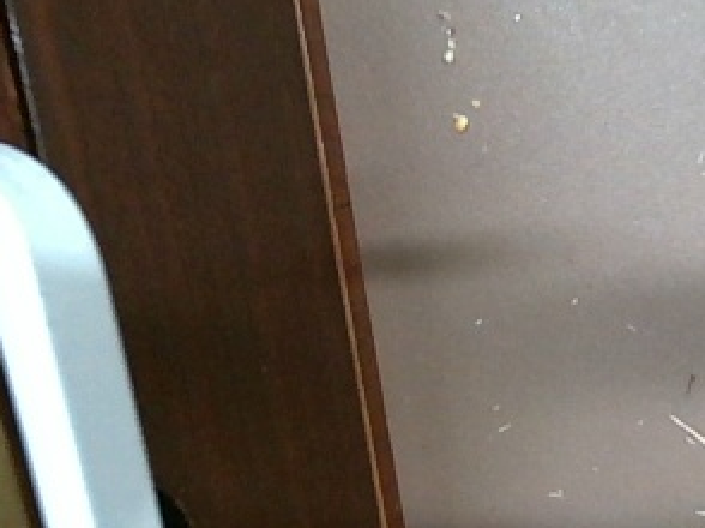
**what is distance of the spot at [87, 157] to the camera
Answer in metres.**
0.172 metres

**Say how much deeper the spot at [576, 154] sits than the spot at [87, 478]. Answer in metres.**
0.119 metres

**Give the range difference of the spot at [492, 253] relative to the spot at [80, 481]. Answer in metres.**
0.133 metres

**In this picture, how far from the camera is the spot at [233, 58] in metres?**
0.218 metres

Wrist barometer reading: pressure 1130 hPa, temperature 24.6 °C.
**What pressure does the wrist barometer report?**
The wrist barometer reports a pressure of 1130 hPa.

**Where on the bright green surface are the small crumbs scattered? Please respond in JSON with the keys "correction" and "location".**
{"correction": "The surface on which the crumbs are scattered is greyish, not bright green.", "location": "The crumbs are scattered across the upper and lower parts of the surface, on the right side of the photo."}

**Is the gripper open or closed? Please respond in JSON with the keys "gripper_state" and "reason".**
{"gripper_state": "undetermined", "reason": "A pale, rounded part is visible at the left edge, but no pair of fingers can be seen clearly enough to judge."}

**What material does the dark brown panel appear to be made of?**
The dark brown panel appears to be made of wood or a wood-like laminate.

